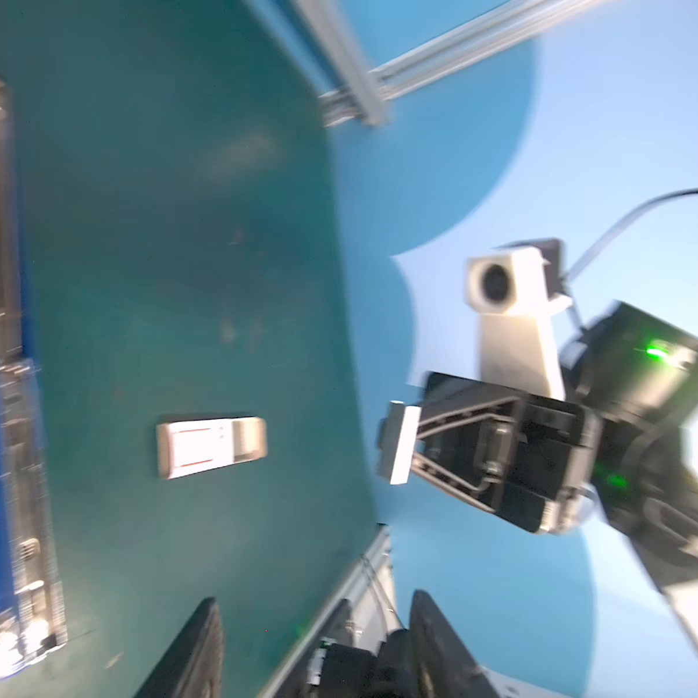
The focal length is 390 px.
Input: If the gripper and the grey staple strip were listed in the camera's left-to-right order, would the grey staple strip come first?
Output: no
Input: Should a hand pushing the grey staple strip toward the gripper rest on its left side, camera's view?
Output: no
